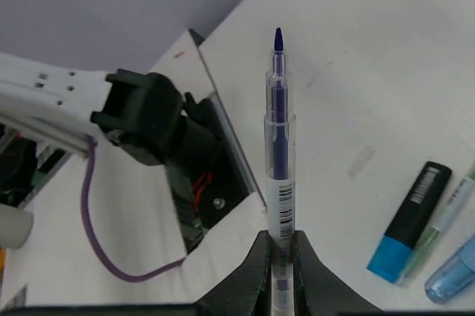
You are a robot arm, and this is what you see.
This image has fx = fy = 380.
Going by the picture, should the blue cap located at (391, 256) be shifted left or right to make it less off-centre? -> left
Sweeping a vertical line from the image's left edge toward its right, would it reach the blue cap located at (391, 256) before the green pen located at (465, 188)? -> yes
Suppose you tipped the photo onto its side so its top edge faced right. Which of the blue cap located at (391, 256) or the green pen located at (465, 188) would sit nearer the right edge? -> the green pen
